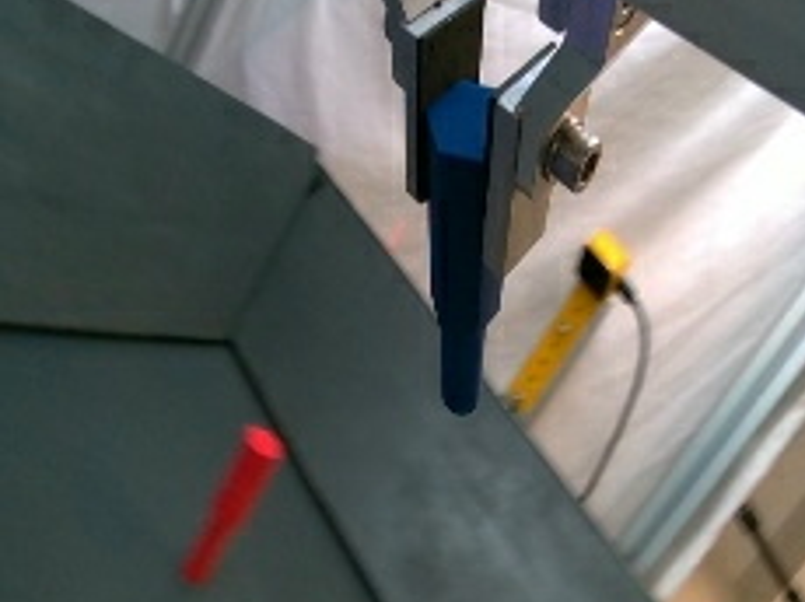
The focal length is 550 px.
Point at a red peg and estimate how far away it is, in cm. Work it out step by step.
Position in the image: (260, 456)
Edge pixels: (215, 499), (249, 516)
Apparent size = √((249 − 215)² + (516 − 499)²) = 38 px
Physical size ≈ 2.5 cm
Distance = focal length × physical size ÷ apparent size = 550 × 2.5 ÷ 38 = 36.2 cm
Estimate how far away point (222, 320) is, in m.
0.59
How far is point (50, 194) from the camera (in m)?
0.44
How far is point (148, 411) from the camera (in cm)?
46.1
